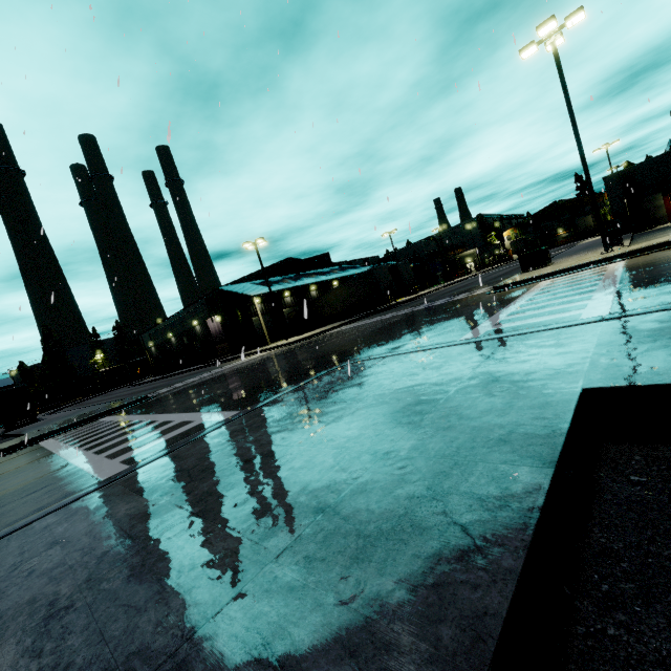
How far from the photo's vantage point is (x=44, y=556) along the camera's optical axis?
9.80 ft

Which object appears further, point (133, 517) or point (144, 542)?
point (133, 517)

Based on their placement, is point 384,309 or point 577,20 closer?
point 577,20

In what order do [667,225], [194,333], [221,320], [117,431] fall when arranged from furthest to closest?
[194,333]
[221,320]
[667,225]
[117,431]

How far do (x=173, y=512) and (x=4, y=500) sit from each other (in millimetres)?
6399

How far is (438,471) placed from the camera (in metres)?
2.33

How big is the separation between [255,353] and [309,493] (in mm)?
29518

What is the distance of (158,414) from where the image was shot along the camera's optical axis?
38.7 ft

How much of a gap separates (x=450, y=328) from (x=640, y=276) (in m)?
4.80

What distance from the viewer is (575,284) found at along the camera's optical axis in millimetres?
10766

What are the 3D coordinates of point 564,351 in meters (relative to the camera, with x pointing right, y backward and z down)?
(2.69, -3.94, 0.19)

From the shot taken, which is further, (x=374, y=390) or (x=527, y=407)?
(x=374, y=390)

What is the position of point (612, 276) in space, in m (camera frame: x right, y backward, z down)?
(8.28, -10.02, -1.77)

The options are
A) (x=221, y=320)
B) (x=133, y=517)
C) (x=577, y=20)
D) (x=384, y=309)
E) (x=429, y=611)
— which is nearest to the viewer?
(x=429, y=611)

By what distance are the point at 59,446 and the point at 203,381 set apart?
8375 millimetres

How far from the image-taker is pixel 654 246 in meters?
12.5

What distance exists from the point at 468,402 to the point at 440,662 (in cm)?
245

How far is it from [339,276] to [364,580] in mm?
43982

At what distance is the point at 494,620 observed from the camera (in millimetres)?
1252

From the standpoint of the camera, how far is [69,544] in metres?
3.05

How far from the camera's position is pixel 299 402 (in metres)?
5.70

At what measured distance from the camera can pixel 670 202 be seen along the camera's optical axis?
25250 millimetres

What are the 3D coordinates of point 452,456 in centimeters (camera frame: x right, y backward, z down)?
(86, -246, 89)
